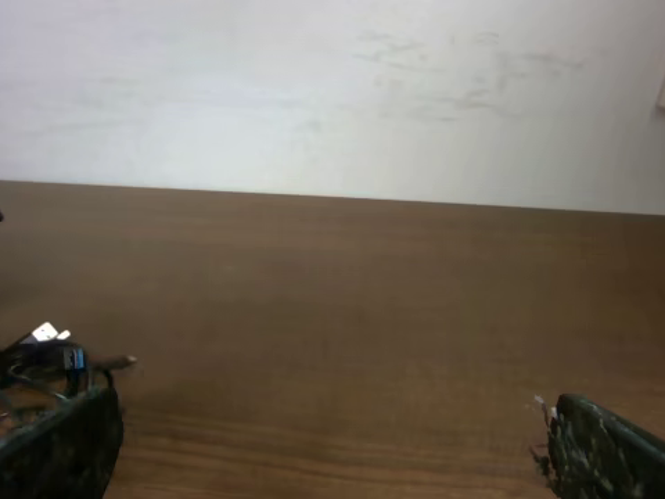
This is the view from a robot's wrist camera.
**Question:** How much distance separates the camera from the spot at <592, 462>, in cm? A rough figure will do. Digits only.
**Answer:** 8

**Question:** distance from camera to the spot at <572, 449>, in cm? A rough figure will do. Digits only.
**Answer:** 9

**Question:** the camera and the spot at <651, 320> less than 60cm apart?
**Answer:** Yes.

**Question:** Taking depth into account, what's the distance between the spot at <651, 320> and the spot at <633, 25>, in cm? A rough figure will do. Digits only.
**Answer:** 33

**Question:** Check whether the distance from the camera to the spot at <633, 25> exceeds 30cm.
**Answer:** Yes.

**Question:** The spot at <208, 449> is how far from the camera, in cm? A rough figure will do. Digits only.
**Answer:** 28

